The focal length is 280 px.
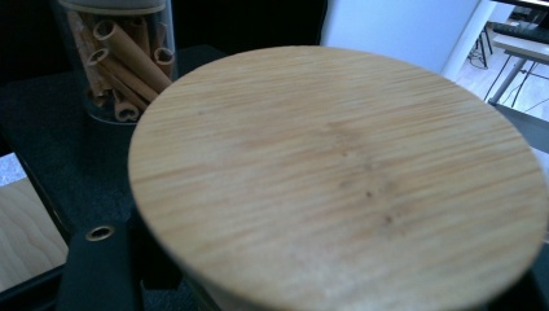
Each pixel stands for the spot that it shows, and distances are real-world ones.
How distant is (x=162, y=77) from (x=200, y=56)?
0.384 feet

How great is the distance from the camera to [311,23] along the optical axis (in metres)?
1.474

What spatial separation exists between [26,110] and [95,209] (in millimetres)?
109

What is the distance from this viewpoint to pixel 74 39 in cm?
16.3

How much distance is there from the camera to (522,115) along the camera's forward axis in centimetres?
136.9

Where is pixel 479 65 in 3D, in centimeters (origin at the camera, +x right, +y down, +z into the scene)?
(241.0, -104.9, 326.8)

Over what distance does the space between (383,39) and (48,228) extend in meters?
1.630

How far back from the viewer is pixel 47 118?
18.2 cm

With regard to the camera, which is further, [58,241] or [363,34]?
[363,34]

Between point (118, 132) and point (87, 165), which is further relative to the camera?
point (118, 132)

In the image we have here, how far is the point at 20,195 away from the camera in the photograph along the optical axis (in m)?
0.391

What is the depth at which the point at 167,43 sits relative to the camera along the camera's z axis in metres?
0.183

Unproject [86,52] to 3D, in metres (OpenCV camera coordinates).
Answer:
(-0.112, -0.061, 0.166)

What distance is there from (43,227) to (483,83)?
3.561 meters

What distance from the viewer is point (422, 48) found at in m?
1.438

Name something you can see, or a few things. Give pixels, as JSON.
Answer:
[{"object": "lid", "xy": [337, 175]}]

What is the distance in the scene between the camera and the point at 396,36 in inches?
58.17

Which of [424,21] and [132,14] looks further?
[424,21]
